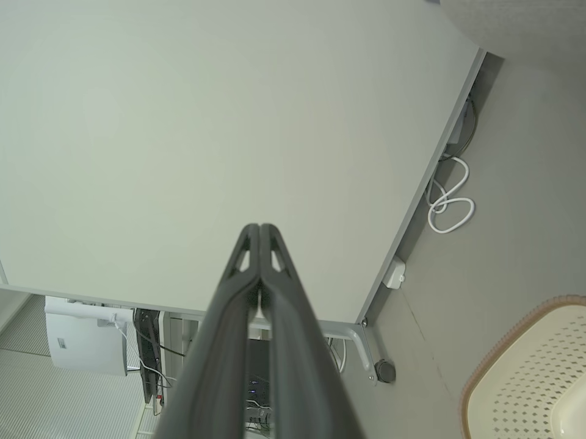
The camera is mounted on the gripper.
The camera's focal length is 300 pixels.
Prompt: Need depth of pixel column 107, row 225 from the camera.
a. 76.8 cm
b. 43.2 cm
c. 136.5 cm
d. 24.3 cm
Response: a

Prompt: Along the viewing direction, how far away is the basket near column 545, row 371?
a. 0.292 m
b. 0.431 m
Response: b

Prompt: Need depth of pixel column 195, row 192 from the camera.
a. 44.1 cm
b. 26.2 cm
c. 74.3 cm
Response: c

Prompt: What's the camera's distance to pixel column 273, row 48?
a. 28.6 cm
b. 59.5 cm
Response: b

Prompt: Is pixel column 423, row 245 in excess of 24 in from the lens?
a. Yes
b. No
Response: a

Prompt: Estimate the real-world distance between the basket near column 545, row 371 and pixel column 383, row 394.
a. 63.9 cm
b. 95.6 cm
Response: a

